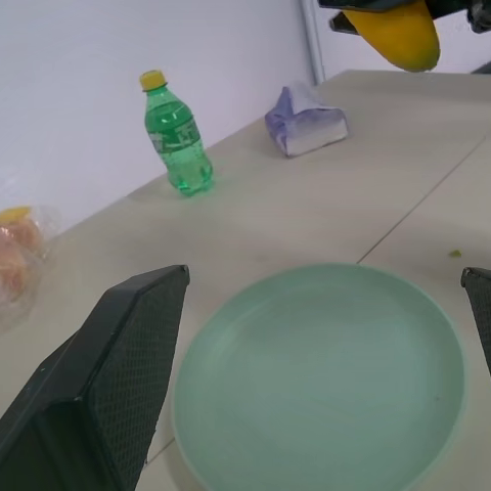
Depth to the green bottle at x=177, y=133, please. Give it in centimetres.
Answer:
51.0 cm.
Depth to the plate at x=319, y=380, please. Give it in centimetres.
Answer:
28.1 cm.
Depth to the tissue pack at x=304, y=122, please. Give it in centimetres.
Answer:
56.0 cm.
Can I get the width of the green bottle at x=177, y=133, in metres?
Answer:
0.060 m.
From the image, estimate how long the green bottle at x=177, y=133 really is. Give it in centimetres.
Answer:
16.2 cm.
